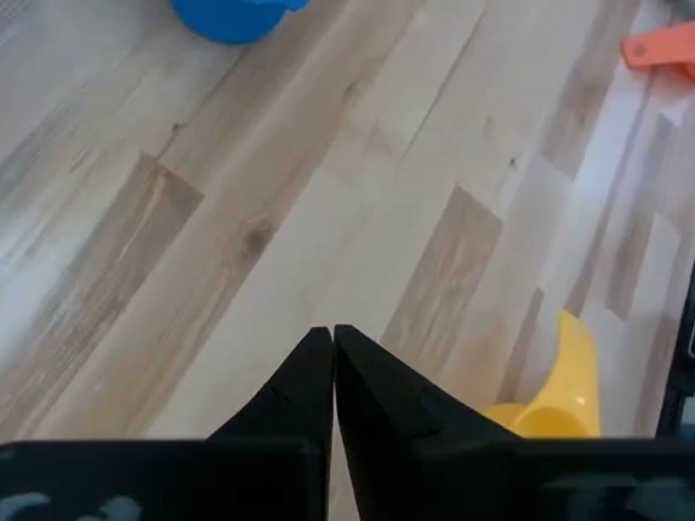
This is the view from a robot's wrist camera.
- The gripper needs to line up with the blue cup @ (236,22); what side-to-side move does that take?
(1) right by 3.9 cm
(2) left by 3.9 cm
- 2
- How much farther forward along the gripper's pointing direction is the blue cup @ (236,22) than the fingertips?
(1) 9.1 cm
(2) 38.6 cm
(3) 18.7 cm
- 3
